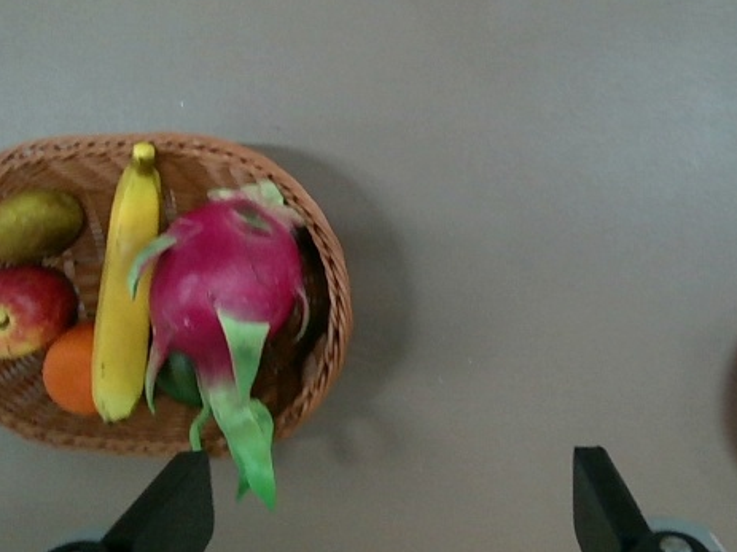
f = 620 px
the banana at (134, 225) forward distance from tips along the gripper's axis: 0.297 meters
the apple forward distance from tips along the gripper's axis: 0.304 meters
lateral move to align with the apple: 0.301 meters to the left
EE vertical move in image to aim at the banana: Up
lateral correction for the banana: Left
